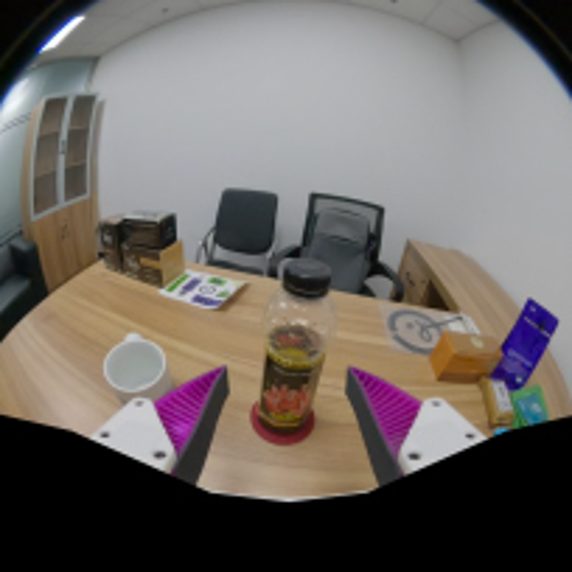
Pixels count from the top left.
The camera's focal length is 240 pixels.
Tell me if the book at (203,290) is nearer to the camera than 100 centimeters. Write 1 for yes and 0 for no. 1
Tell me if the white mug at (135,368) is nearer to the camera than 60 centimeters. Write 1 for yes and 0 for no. 1
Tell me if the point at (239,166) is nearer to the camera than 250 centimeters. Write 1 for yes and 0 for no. 1
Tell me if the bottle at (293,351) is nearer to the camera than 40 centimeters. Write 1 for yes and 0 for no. 1
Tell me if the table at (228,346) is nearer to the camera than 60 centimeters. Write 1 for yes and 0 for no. 1
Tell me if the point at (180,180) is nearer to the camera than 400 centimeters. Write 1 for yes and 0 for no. 1
